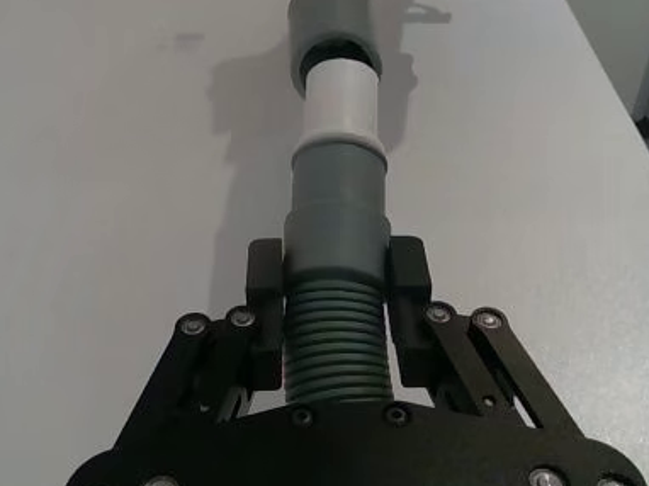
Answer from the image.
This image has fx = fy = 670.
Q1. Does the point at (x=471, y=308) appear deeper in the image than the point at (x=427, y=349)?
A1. yes

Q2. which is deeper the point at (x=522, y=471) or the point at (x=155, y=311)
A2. the point at (x=155, y=311)

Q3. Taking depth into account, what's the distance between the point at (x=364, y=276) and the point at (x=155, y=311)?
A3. ~103 mm

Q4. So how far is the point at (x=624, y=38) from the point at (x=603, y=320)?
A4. ~1032 mm

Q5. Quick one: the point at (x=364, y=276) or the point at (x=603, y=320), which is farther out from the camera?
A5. the point at (x=603, y=320)

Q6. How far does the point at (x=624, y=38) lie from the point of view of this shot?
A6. ~1094 mm

